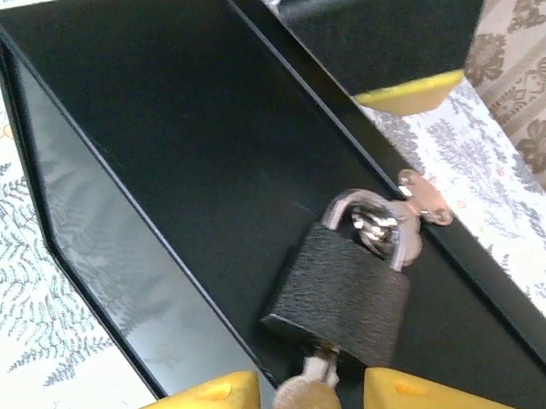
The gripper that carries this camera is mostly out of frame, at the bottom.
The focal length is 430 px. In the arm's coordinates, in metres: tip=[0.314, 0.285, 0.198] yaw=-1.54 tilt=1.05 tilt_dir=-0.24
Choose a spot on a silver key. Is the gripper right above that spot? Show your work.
Silver key: at (307, 408)
Going straight down, the gripper lands at: (310, 390)
Error right in the picture ~ -0.001 m
Error up in the picture ~ -0.003 m
Picture right, in the arm's axes = (cos(yaw), sin(yaw)) = (cos(-1.54), sin(-1.54)) = (0.031, -1.000)
Picture up, in the arm's axes = (-sin(yaw), cos(yaw)) = (1.000, 0.031)
Move = error right * picture right + error up * picture up = -0.001 * (0.031, -1.000) + (-0.003) * (1.000, 0.031) = (-0.003, 0.001) m
Target = tip + move = (0.314, 0.285) + (-0.003, 0.001) = (0.311, 0.286) m
Distance to move = sqrt((-0.003)**2 + 0.001**2) = 0.003 m
Lined up (within 0.02 m)? 0.003 < 0.02, so yes
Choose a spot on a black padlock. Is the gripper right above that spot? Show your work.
Black padlock: at (340, 298)
Going straight down, the gripper lands at: (310, 390)
Error right in the picture ~ 0.007 m
Error up in the picture ~ 0.022 m
Picture right, in the arm's axes = (cos(yaw), sin(yaw)) = (cos(-1.54), sin(-1.54)) = (0.031, -1.000)
Picture up, in the arm's axes = (-sin(yaw), cos(yaw)) = (1.000, 0.031)
Move = error right * picture right + error up * picture up = 0.007 * (0.031, -1.000) + 0.022 * (1.000, 0.031) = (0.022, -0.006) m
Target = tip + move = (0.314, 0.285) + (0.022, -0.006) = (0.336, 0.279) m
Distance to move = sqrt(0.022**2 + (-0.006)**2) = 0.023 m
Lined up (within 0.02 m)? 0.023 >= 0.02, so no
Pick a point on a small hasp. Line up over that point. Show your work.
Small hasp: at (420, 198)
Going straight down, the gripper lands at: (310, 390)
Error right in the picture ~ 0.039 m
Error up in the picture ~ 0.061 m
Picture right, in the arm's axes = (cos(yaw), sin(yaw)) = (cos(-1.54), sin(-1.54)) = (0.031, -1.000)
Picture up, in the arm's axes = (-sin(yaw), cos(yaw)) = (1.000, 0.031)
Move = error right * picture right + error up * picture up = 0.039 * (0.031, -1.000) + 0.061 * (1.000, 0.031) = (0.062, -0.037) m
Target = tip + move = (0.314, 0.285) + (0.062, -0.037) = (0.376, 0.248) m
Distance to move = sqrt(0.062**2 + (-0.037)**2) = 0.072 m
Already lined up (within 0.02 m)? 0.072 >= 0.02, so no
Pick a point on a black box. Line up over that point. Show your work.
Black box: at (172, 127)
Going straight down, the gripper lands at: (310, 390)
Error right in the picture ~ -0.039 m
Error up in the picture ~ 0.067 m
Picture right, in the arm's axes = (cos(yaw), sin(yaw)) = (cos(-1.54), sin(-1.54)) = (0.031, -1.000)
Picture up, in the arm's axes = (-sin(yaw), cos(yaw)) = (1.000, 0.031)
Move = error right * picture right + error up * picture up = -0.039 * (0.031, -1.000) + 0.067 * (1.000, 0.031) = (0.066, 0.041) m
Target = tip + move = (0.314, 0.285) + (0.066, 0.041) = (0.380, 0.326) m
Distance to move = sqrt(0.066**2 + 0.041**2) = 0.078 m
Already lined up (within 0.02 m)? 0.078 >= 0.02, so no
